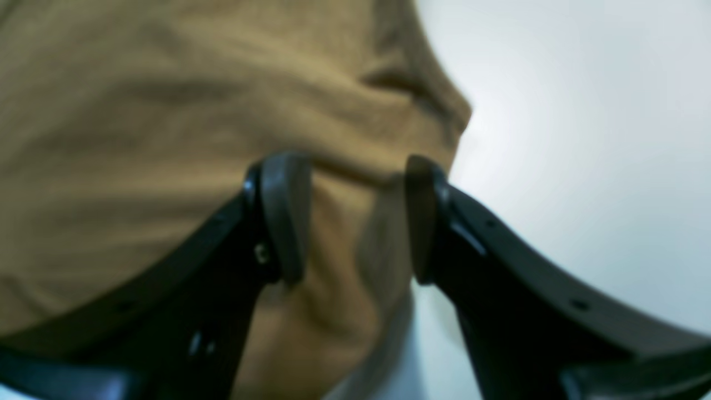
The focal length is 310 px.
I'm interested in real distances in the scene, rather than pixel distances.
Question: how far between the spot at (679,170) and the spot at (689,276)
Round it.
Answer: The Euclidean distance from the spot at (679,170) to the spot at (689,276) measures 5 cm.

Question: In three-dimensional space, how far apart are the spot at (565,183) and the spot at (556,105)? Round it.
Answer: As the crow flies, the spot at (565,183) to the spot at (556,105) is 4 cm.

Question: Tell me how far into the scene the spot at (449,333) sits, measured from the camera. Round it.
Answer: In this image, the depth of the spot at (449,333) is roughly 12 cm.

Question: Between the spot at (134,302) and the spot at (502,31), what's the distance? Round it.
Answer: distance from the spot at (134,302) to the spot at (502,31) is roughly 17 cm

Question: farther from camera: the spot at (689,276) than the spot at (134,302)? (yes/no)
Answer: yes

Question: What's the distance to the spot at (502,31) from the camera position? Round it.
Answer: Seen from the camera, the spot at (502,31) lies at a depth of 14 cm.

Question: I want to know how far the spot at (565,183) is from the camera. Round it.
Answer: The estimated depth of the spot at (565,183) from the camera is 13 cm.

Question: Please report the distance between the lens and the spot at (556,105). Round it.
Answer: The scene depth at the spot at (556,105) is 14 cm.

